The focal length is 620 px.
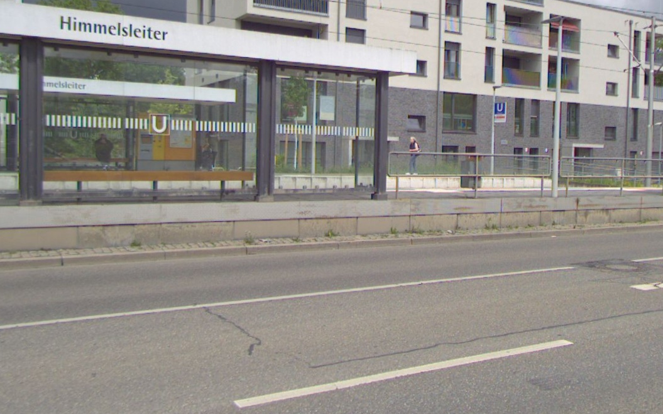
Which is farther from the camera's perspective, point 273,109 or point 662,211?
point 662,211

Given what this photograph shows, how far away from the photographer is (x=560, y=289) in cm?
745

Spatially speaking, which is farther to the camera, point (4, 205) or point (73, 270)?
point (4, 205)

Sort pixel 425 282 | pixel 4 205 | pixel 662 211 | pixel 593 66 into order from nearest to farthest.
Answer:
pixel 425 282, pixel 4 205, pixel 662 211, pixel 593 66

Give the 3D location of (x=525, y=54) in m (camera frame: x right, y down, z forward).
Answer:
(14.29, -10.78, 44.45)

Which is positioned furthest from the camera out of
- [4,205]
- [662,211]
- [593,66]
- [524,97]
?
[593,66]

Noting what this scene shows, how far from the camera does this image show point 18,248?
8.90m

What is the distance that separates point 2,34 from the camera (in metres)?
8.50

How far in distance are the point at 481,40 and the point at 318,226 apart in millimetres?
33302

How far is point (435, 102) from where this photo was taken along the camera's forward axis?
3942 centimetres

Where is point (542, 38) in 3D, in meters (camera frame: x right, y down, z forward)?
(15.26, -11.74, 43.53)

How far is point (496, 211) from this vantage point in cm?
1324

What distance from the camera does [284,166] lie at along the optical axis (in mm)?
25029

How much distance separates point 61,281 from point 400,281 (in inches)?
166

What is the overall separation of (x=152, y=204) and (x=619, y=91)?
47061 mm

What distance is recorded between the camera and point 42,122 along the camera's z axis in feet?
29.8

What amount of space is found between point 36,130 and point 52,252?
169cm

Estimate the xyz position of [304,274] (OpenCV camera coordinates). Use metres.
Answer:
(-0.36, 0.86, 8.41)

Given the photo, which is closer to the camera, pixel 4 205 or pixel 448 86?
pixel 4 205

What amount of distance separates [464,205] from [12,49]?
851cm

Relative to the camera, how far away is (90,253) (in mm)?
9052

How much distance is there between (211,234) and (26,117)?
10.5 feet

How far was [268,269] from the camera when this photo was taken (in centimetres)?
863
